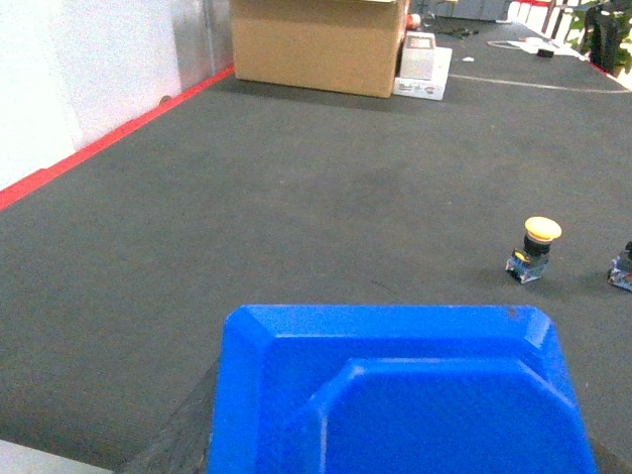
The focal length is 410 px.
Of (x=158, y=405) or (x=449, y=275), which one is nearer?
(x=158, y=405)

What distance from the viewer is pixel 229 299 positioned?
1.576 ft

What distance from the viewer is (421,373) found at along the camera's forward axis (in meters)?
0.061

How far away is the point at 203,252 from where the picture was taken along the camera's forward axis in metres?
0.551

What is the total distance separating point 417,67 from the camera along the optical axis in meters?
1.139

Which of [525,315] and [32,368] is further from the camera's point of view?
[32,368]

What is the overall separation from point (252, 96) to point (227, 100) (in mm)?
73

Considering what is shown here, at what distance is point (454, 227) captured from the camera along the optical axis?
619mm

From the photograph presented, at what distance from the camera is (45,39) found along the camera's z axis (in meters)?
0.703

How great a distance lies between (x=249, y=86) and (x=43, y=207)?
71.5 cm

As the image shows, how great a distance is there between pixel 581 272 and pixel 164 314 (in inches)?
20.87

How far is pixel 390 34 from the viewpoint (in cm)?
105.4

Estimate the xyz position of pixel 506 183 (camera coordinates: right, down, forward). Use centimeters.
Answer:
(35.7, -10.1, 75.9)

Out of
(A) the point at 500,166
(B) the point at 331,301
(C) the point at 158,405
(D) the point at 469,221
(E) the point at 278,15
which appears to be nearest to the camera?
(C) the point at 158,405

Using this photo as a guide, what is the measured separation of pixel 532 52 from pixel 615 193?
1.389m

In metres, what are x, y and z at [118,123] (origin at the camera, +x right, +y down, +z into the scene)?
(-0.438, -0.252, 0.916)

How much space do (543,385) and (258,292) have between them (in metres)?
0.443

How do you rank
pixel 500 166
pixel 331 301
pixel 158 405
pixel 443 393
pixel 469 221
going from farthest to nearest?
pixel 500 166, pixel 469 221, pixel 331 301, pixel 158 405, pixel 443 393

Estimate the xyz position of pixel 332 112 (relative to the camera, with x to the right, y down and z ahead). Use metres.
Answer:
(0.041, -0.314, 1.037)

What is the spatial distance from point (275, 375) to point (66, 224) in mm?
640

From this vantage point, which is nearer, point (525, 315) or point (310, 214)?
point (525, 315)

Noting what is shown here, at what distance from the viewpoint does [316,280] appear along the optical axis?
50.8 centimetres

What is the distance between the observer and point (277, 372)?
6.8 centimetres
